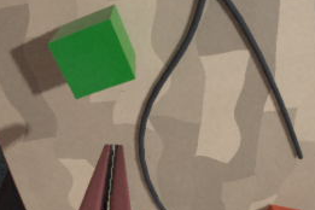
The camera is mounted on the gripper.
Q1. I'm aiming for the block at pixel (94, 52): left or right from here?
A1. Left

